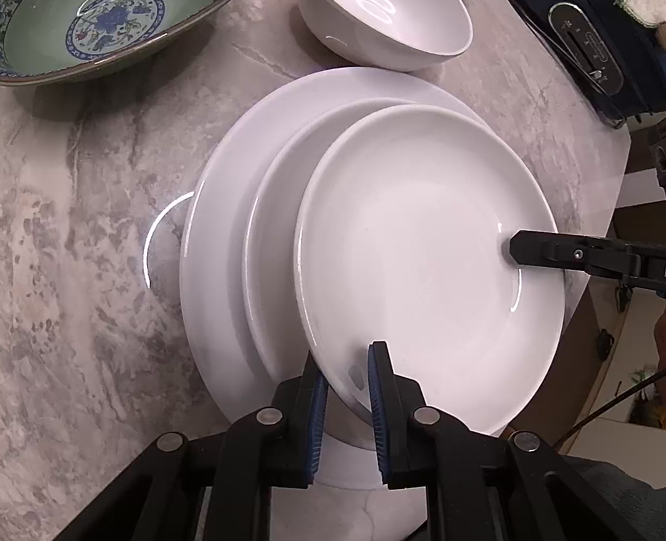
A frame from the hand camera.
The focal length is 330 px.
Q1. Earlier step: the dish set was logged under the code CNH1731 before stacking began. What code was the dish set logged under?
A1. The dish set was logged under the code CNH1731.

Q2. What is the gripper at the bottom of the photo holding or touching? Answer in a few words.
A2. The top white plate

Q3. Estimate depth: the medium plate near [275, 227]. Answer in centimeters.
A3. Its depth is about 12.8 cm.

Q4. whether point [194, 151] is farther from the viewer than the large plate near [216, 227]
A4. yep

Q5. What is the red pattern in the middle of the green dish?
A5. The pattern in the middle of the green dish is blue, not red.

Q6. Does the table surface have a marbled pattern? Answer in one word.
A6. Yes

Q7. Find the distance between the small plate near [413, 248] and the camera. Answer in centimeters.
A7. I'd estimate 15.5 cm.

